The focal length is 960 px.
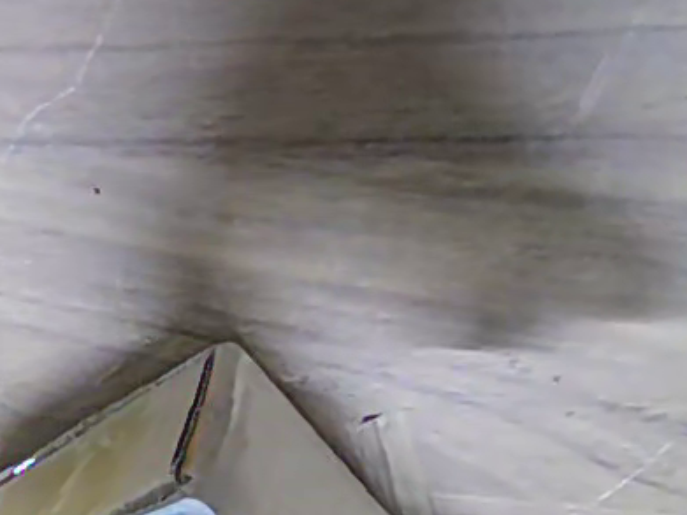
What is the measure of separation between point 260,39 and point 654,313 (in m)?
0.086

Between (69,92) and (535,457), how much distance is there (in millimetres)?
117

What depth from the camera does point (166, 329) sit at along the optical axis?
0.631 ft

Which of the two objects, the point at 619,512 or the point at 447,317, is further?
the point at 619,512

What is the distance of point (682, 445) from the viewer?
19.9 centimetres

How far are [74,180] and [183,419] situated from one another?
50mm

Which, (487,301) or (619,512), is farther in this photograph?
(619,512)

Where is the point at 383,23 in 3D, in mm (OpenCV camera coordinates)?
(5, -36, 160)

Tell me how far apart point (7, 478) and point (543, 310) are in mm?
122

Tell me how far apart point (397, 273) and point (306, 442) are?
3.7 centimetres

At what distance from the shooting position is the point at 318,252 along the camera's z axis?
181mm

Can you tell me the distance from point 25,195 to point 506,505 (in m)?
0.120

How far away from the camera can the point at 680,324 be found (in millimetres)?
185

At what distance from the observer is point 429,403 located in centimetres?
19.8

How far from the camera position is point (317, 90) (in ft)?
0.544

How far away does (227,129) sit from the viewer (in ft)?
0.558

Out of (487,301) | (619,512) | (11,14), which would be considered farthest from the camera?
(619,512)

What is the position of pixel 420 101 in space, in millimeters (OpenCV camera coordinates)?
(12, -25, 166)

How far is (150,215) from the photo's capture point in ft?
0.589

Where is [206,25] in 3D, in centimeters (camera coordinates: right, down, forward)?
(-2.3, -3.8, 16.1)

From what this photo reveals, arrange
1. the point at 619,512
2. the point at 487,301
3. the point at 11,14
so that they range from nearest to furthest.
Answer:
the point at 11,14 → the point at 487,301 → the point at 619,512

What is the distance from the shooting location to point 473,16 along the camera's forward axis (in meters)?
0.159
